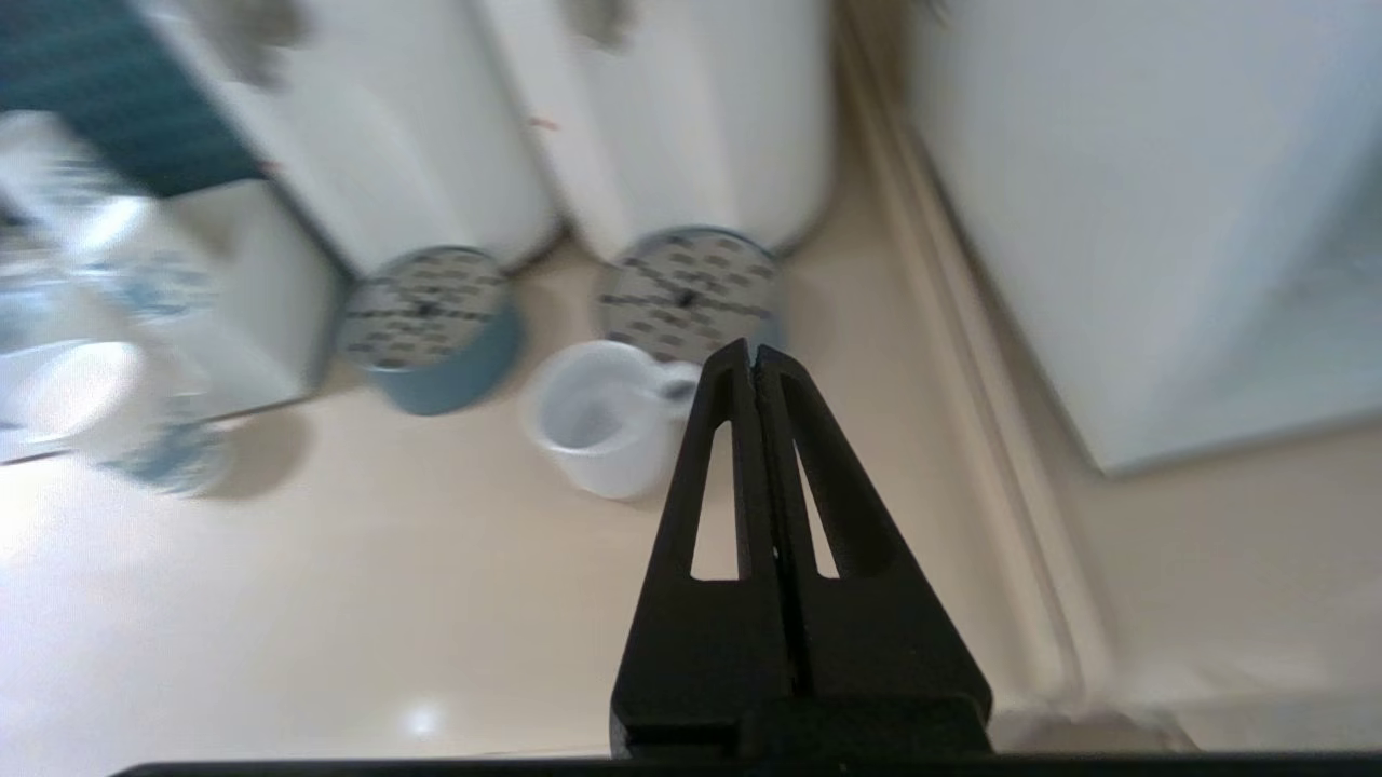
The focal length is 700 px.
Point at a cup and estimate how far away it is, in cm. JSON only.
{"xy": [598, 427], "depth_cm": 41.7}
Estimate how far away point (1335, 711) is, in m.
0.31
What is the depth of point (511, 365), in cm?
51.0
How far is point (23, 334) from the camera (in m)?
0.48
